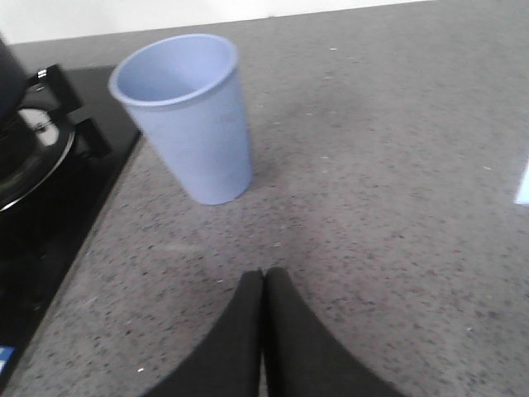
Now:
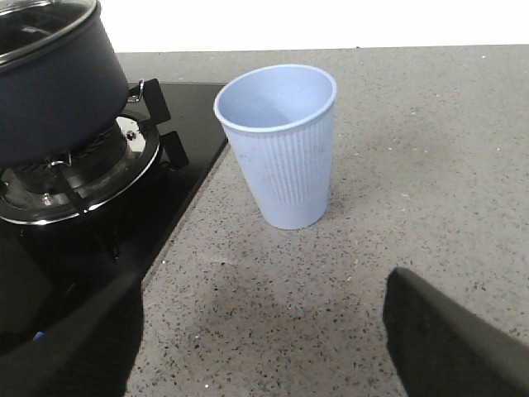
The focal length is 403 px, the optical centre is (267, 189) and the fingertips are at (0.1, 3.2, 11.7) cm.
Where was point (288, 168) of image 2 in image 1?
[201, 140]
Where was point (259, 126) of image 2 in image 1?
[160, 99]
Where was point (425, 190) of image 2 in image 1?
[343, 151]
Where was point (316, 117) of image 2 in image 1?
[218, 85]
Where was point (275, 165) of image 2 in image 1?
[186, 139]
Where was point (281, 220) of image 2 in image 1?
[205, 195]
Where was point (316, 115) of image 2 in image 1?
[218, 83]
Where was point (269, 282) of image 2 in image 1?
[199, 259]
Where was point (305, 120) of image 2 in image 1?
[206, 89]
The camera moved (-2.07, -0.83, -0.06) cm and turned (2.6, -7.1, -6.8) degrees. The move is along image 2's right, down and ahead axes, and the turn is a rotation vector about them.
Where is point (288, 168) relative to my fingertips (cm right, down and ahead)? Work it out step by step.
Same point in image 1: (201, 140)
Lens distortion: small
Corrected for the turn = (201, 140) rotated by (-2.6, 7.1, 6.8) degrees = (257, 155)
Shift in x = 257 - 288 = -31 px
Pixels from centre = 257 - 267 = -10 px
Depth = (focal length × move right - pixels from centre × move ahead) / shift = (403 × (-2.07) - (-10) × (-0.06)) / (-31) = (-834.21 - 0.6) / (-31) = -834.81 / (-31) = 26.9 cm
Right of the camera = (x - centre x) × depth / focal length = (288 - 267) × 26.9 / 403 = 1.4 cm
Down from the camera = (y - centre y) × depth / focal length = (168 - 189) × 26.9 / 403 = -1.4 cm
Offset = (right, down, depth) - fingertips = (1.4, -1.4, 26.9) - (0.1, 3.2, 11.7) = (1.3, -4.6, 15.2) cm
Between the fingers? no
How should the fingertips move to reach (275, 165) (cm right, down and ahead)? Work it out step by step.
Same point in image 1: (186, 139)
Lens distortion: small
Corrected for the turn = (186, 139) rotated by (-2.6, 7.1, 6.8) degrees = (242, 152)
Shift in x = 242 - 275 = -33 px
Pixels from centre = 242 - 267 = -25 px
Depth = (focal length × move right - pixels from centre × move ahead) / shift = (403 × (-2.07) - (-25) × (-0.06)) / (-33) = (-834.21 - 1.5) / (-33) = -835.71 / (-33) = 25.3 cm
Right of the camera = (x - centre x) × depth / focal length = (275 - 267) × 25.3 / 403 = 0.5 cm
Down from the camera = (y - centre y) × depth / focal length = (165 - 189) × 25.3 / 403 = -1.5 cm
Offset = (right, down, depth) - fingertips = (0.5, -1.5, 25.3) - (0.1, 3.2, 11.7) = (0.4, -4.7, 13.6) cm
Between the fingers? no
